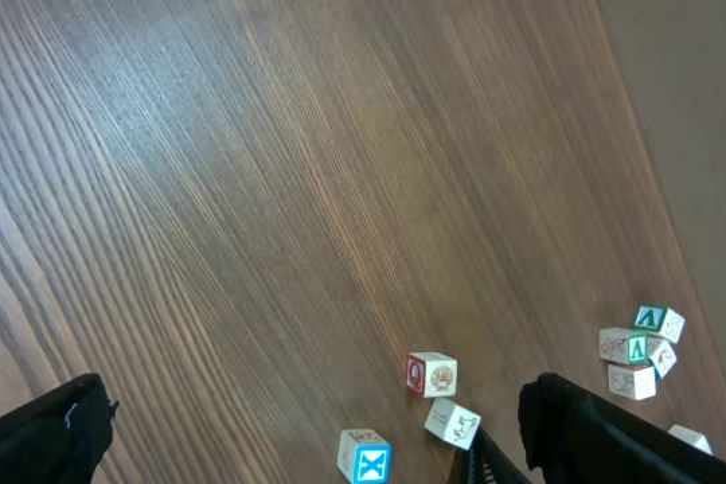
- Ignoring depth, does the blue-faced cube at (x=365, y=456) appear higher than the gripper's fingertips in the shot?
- no
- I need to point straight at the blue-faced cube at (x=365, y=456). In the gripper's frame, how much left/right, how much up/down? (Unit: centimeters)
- 3.3 cm right, 21.7 cm down
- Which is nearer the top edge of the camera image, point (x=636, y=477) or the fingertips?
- the fingertips
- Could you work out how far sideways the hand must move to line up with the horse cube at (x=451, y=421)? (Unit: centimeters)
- 10.6 cm right
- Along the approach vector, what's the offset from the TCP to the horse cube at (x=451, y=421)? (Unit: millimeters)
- 184 mm
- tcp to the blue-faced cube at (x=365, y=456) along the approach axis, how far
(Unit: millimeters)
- 153 mm
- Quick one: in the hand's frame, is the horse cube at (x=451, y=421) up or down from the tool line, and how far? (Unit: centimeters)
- 21.5 cm down
